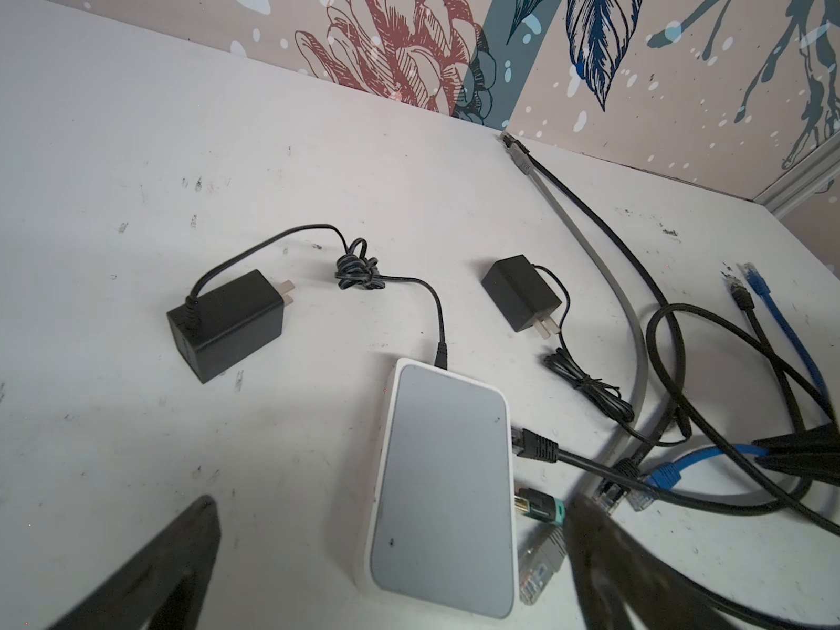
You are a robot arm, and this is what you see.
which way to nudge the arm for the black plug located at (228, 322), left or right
Left
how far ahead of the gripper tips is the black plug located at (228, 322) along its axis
8.8 cm
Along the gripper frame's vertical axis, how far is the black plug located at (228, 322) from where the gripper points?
Up 0.5 cm
